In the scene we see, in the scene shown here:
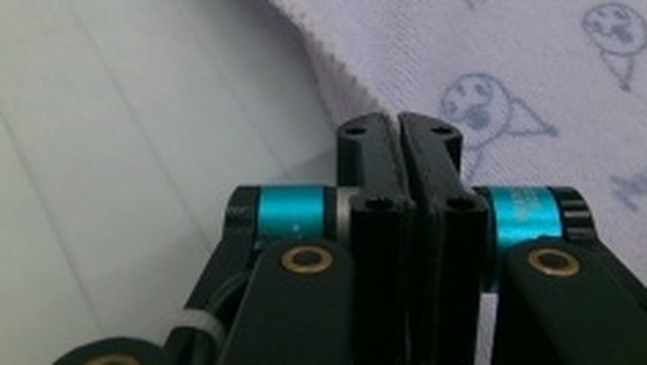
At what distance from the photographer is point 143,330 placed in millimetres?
96

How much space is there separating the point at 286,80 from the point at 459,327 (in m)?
0.066

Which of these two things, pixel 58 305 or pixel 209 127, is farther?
pixel 209 127

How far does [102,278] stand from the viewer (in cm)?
9.9

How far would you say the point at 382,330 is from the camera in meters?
0.077

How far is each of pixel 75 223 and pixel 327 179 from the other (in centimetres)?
4.4

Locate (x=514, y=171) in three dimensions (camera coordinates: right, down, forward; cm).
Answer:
(3.7, -0.2, 11.4)

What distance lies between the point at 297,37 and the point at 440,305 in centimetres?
6.9

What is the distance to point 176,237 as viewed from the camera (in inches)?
4.11

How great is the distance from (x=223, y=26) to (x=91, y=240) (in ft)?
0.180

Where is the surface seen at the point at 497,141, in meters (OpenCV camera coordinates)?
(0.035, -0.008, 0.117)

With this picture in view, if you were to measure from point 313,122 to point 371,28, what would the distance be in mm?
26

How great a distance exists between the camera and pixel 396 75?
0.120m

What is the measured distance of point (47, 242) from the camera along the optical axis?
0.099 metres

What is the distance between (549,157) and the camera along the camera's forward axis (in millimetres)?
119

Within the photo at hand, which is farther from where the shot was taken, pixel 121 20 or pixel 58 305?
pixel 121 20

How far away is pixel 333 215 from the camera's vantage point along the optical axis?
0.255ft

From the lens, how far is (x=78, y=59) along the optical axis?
0.384 ft

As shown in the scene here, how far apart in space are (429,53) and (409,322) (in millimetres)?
67

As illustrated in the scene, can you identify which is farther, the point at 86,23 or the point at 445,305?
the point at 86,23

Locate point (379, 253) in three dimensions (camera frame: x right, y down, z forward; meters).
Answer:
(0.007, 0.009, 0.075)
